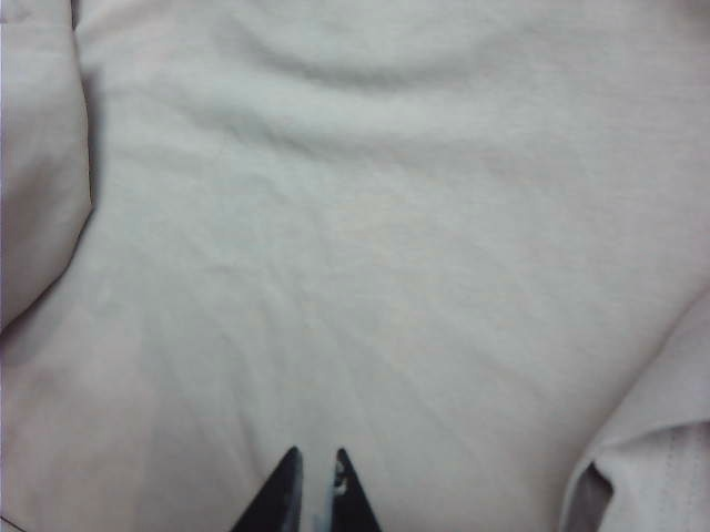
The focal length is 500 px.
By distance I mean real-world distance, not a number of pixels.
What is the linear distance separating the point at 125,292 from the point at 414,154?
15.6 cm

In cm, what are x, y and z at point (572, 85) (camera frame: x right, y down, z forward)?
(6.6, -5.5, 15.8)

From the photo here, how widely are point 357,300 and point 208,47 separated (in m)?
0.147

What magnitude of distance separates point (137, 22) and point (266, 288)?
0.557 ft

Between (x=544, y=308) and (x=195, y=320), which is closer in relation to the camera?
(x=544, y=308)

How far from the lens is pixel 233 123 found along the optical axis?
0.225 meters

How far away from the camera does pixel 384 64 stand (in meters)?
0.191

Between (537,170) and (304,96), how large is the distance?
100 mm

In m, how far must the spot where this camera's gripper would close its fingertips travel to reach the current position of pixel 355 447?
0.087

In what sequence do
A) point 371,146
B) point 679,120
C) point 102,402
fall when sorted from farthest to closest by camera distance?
1. point 102,402
2. point 371,146
3. point 679,120

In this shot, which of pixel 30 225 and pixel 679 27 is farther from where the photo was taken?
pixel 30 225

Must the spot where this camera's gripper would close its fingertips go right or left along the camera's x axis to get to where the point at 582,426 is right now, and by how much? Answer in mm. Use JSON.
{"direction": "right", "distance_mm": 73}

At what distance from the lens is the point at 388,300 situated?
0.179m

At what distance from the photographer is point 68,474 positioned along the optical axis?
0.246 meters

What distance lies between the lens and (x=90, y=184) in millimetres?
267

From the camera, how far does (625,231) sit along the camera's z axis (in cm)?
14.7

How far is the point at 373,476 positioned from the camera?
0.568 ft

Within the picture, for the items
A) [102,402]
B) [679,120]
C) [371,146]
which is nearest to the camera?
[679,120]

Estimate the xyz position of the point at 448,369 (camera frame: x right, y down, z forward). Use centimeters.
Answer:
(2.9, 3.5, 16.6)

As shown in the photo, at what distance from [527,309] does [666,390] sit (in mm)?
45

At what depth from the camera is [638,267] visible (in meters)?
0.144

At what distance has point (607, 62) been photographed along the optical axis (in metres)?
0.153

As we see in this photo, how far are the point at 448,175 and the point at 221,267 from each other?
0.106m

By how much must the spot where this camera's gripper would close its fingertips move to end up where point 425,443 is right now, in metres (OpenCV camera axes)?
(0.030, 0.022, 0.071)

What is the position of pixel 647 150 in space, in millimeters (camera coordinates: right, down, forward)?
(82, -33, 146)

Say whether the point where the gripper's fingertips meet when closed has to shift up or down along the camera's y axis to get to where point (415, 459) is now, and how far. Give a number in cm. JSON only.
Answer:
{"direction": "down", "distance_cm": 2.7}

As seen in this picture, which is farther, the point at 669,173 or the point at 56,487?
the point at 56,487
